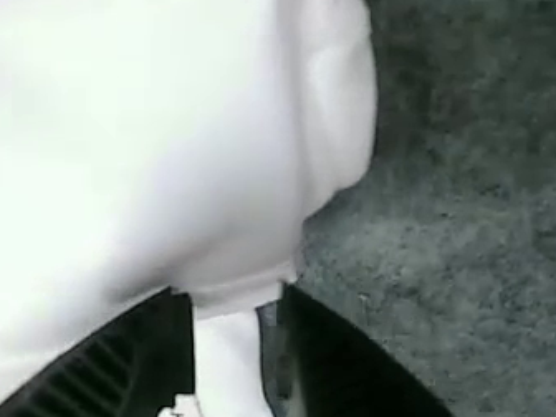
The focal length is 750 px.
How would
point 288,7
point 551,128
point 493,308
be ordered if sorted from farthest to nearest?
point 493,308 → point 551,128 → point 288,7

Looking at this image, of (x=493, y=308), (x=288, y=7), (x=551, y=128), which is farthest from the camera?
(x=493, y=308)

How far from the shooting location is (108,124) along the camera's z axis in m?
0.12

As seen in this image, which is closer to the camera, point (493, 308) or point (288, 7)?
point (288, 7)

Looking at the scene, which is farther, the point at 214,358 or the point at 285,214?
the point at 214,358

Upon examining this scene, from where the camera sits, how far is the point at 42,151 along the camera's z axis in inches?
4.73

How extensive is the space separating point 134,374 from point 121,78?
4.4 centimetres

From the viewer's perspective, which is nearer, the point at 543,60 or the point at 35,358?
the point at 543,60

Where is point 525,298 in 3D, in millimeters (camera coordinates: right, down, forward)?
(49, 18, 153)

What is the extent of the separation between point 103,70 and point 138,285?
4.3cm

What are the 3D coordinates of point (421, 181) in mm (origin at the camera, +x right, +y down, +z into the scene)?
(25, -5, 135)

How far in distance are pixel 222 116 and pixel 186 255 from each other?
0.102ft

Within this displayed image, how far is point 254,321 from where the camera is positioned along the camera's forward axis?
0.506ft

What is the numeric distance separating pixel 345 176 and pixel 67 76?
49 millimetres

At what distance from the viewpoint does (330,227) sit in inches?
5.59

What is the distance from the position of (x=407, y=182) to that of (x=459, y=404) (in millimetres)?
66

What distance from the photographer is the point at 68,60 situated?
11.2 centimetres

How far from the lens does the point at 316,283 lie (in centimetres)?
15.1

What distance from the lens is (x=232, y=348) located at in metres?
0.16

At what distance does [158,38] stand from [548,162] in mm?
70

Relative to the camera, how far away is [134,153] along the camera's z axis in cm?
11.9

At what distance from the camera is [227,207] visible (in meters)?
0.13

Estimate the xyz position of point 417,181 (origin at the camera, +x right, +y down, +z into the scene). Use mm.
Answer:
(25, -5, 135)
